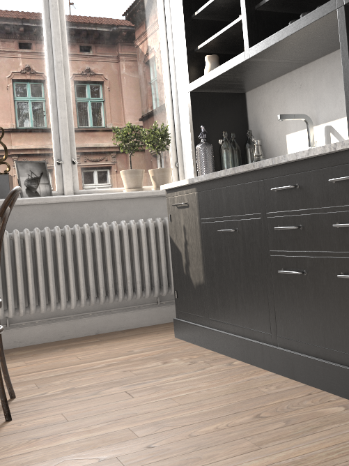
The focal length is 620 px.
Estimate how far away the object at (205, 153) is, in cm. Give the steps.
Edge pixels: (202, 125), (206, 174)
Physical span ≈ 30.5 cm
Apparent span = sqrt((206 - 202)^2 + (174 - 125)^2) = 49 px
Distance from the camera = focal length * physical span / apparent span = 620 * 30.5 / 49 = 385.9 cm
